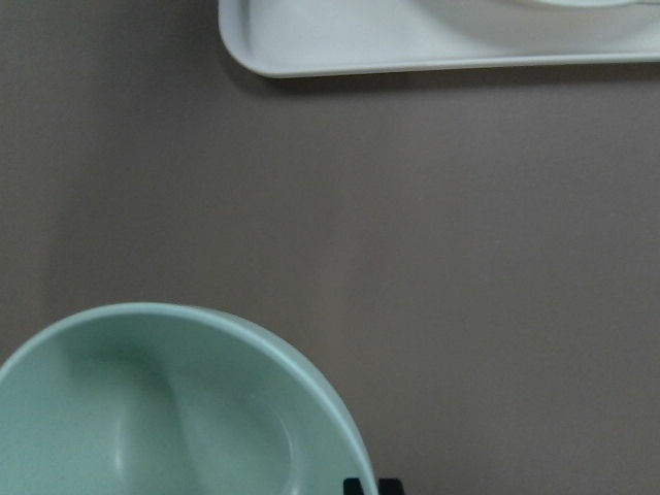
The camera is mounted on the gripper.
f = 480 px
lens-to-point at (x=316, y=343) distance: 27.4 centimeters
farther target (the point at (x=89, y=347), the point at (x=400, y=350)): the point at (x=400, y=350)
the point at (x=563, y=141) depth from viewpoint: 26.9 centimeters
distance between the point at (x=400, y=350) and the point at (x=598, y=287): 11.5 centimeters
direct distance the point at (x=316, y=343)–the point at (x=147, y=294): 10.4 centimeters
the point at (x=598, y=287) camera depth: 26.4 centimeters
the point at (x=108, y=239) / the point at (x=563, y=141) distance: 27.2 centimeters
